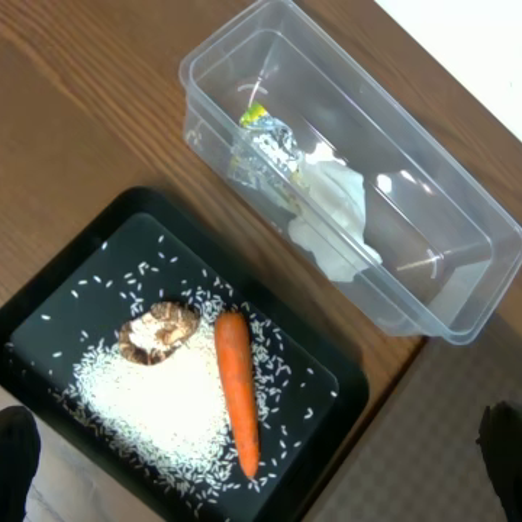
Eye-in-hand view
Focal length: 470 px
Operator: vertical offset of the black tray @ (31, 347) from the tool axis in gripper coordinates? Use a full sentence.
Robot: The up/down move of the end effector in its own frame that lines it up with the black tray @ (31, 347) is 15.2 centimetres down.
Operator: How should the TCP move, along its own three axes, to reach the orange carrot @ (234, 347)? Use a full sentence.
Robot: In the end effector's own frame, reaching the orange carrot @ (234, 347) takes a move of 2.3 centimetres left, 16.2 centimetres down and 24.7 centimetres forward.
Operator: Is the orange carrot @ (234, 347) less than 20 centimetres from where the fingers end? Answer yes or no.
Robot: No
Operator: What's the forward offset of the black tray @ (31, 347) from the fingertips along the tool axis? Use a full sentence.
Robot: Measured along the approach axis, the fingertips are short of the black tray @ (31, 347) by 23.2 centimetres.
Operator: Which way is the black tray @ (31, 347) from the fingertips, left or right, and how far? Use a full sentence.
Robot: To be in line with the black tray @ (31, 347), the fingertips should slide 18.2 centimetres left.
